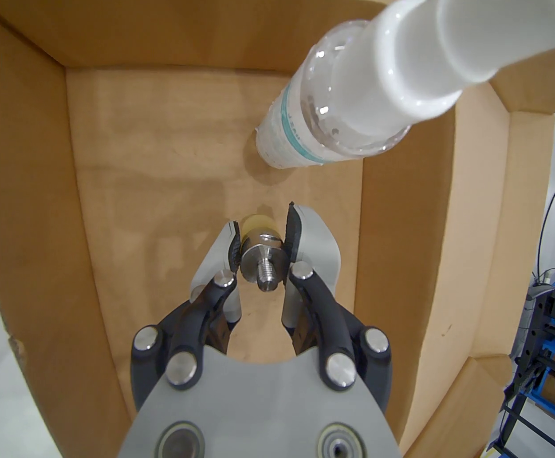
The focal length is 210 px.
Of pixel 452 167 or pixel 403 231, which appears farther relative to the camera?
pixel 403 231

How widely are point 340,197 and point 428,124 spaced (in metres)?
0.074

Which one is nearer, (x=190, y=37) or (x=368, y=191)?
(x=190, y=37)

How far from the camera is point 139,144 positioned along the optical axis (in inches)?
5.08

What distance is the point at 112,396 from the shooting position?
0.480ft

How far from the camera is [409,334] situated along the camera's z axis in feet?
0.485

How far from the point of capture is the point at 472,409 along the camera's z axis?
218 mm

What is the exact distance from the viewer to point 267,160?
145 mm

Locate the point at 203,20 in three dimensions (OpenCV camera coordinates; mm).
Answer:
(-35, -97, 90)

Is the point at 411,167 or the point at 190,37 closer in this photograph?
the point at 190,37

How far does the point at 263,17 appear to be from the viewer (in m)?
0.091

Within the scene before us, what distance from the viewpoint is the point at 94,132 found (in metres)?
0.121

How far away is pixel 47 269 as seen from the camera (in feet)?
0.324

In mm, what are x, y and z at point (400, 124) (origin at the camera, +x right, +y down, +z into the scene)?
(31, -27, 53)

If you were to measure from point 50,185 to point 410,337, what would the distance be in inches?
9.44

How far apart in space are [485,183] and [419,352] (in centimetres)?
14.3

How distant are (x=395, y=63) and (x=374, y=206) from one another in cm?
13.6
